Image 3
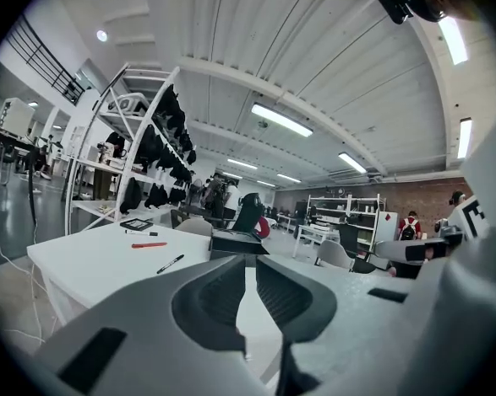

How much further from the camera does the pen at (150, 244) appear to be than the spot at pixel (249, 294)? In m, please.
0.09
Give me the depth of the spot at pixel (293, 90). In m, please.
1.54
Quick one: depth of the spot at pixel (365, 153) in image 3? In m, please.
2.20
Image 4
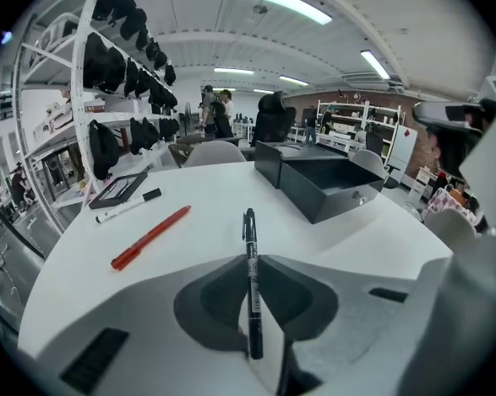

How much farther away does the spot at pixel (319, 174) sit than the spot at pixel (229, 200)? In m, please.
0.07
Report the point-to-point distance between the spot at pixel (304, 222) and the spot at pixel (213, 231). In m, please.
0.14
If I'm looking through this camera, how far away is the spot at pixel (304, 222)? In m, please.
0.19
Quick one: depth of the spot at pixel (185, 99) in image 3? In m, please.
2.08
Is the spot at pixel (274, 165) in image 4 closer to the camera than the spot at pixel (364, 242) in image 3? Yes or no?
yes
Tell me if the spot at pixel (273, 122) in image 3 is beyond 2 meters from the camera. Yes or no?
yes
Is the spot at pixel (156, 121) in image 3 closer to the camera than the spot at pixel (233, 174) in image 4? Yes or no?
no
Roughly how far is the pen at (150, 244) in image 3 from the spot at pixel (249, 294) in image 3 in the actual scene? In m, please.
0.38
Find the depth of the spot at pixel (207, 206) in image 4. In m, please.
0.21
